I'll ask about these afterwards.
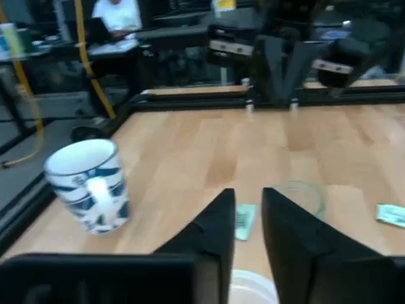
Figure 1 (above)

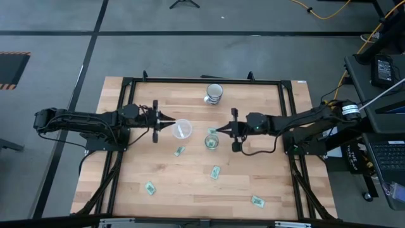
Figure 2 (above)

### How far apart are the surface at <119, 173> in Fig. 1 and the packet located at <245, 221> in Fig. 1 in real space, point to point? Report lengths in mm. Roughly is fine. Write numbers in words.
one hundred seventy-six millimetres

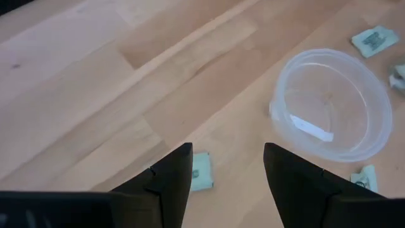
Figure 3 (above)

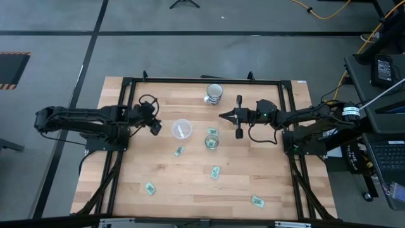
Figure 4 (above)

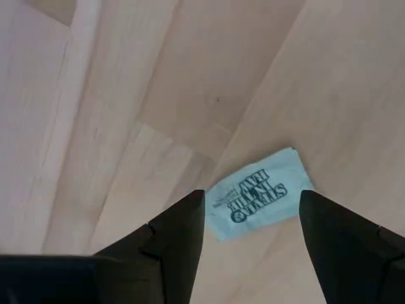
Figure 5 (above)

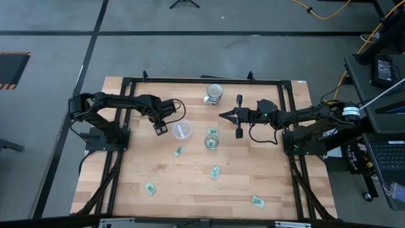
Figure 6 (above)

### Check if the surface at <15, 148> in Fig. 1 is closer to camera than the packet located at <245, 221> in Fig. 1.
no

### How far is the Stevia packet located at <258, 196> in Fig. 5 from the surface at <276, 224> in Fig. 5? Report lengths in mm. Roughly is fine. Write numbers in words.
nineteen millimetres

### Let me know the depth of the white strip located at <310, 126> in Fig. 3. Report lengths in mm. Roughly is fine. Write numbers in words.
two hundred twenty-six millimetres

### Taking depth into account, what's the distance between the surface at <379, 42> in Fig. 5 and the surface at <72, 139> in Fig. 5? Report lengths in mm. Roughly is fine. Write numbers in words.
one hundred fifty-six millimetres

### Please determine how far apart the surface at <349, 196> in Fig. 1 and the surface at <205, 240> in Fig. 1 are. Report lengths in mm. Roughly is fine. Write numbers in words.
three hundred seventy-nine millimetres

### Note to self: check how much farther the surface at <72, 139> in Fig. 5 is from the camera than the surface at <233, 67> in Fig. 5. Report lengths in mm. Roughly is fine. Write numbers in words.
twenty-nine millimetres

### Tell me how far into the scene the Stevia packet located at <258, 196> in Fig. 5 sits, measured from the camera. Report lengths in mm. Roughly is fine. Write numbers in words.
one hundred thirty-nine millimetres

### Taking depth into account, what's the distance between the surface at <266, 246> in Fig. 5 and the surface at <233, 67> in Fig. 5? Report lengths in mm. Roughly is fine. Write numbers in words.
ninety-six millimetres

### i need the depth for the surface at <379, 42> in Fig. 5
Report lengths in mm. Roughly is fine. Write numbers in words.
one hundred nine millimetres

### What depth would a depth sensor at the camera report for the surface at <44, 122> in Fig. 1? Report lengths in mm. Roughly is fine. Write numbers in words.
three thousand one hundred ninety-three millimetres

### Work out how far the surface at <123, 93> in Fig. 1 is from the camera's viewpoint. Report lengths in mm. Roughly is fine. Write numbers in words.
two thousand six hundred thirty-seven millimetres

